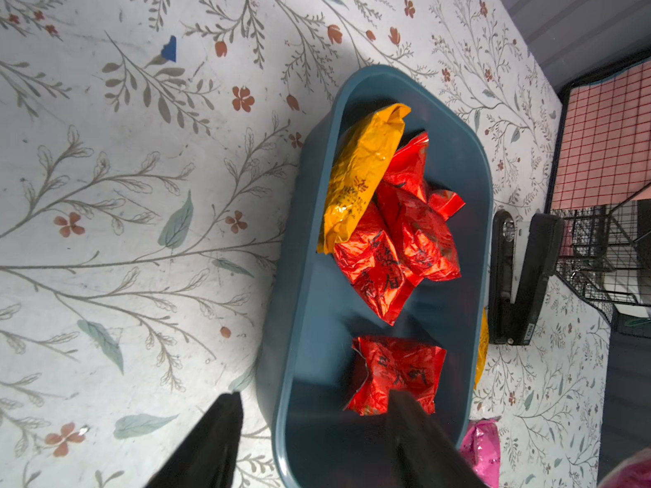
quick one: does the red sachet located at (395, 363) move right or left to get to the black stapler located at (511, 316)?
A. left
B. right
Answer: B.
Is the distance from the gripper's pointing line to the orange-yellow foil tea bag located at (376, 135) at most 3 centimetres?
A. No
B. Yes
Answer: A.
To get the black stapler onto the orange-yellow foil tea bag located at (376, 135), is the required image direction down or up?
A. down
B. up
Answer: B.
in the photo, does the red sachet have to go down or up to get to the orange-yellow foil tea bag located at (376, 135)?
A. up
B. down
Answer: A.
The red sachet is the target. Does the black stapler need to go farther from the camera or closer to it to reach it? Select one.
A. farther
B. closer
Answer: B.
